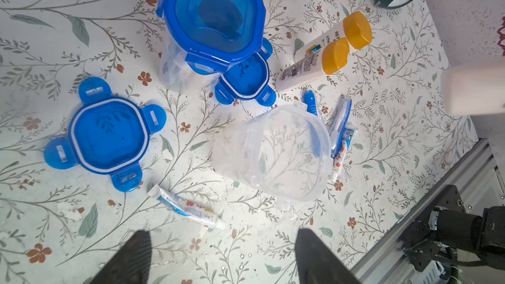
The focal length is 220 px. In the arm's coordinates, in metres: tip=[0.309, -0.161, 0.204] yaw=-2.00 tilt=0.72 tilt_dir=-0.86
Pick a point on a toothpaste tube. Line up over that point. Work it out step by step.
Toothpaste tube: at (179, 205)
Going straight down, the gripper lands at: (174, 186)
Offset right in the picture ≈ 0.005 m
Offset up in the picture ≈ -0.018 m
Picture right, in the arm's axes = (cos(yaw), sin(yaw)) = (cos(-2.00), sin(-2.00)) = (-0.416, -0.909)
Picture up, in the arm's axes = (-sin(yaw), cos(yaw)) = (0.909, -0.416)
Move = offset right * picture right + offset up * picture up = 0.005 * (-0.416, -0.909) + (-0.018) * (0.909, -0.416) = (-0.018, 0.003) m
Goal = tip + move = (0.309, -0.161) + (-0.018, 0.003) = (0.291, -0.158) m
Distance to move = sqrt((-0.018)^2 + 0.003^2) = 0.018 m
Lined up before moving (within 0.02 m)? 0.018 < 0.02, so yes
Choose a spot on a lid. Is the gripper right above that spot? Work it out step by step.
Lid: at (212, 10)
Going straight down, the gripper lands at: (174, 186)
Offset right in the picture ≈ 0.009 m
Offset up in the picture ≈ 0.145 m
Picture right, in the arm's axes = (cos(yaw), sin(yaw)) = (cos(-2.00), sin(-2.00)) = (-0.416, -0.909)
Picture up, in the arm's axes = (-sin(yaw), cos(yaw)) = (0.909, -0.416)
Move = offset right * picture right + offset up * picture up = 0.009 * (-0.416, -0.909) + 0.145 * (0.909, -0.416) = (0.128, -0.069) m
Goal = tip + move = (0.309, -0.161) + (0.128, -0.069) = (0.437, -0.230) m
Distance to move = sqrt(0.128^2 + (-0.069)^2) = 0.145 m
Lined up (within 0.02 m)? 0.145 >= 0.02, so no
